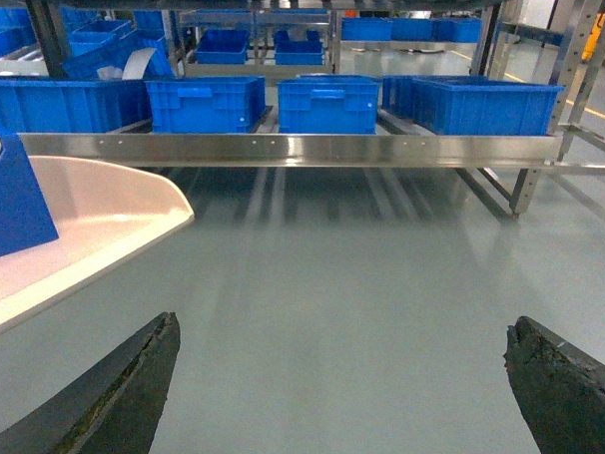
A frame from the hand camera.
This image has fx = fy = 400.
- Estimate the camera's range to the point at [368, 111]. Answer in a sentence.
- The point at [368, 111] sits 123.4 centimeters from the camera.
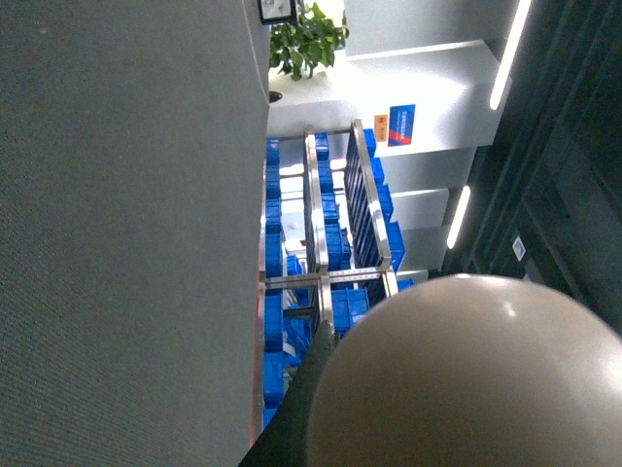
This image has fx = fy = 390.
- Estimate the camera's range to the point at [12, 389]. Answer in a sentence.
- The point at [12, 389] sits 19.5 centimeters from the camera.
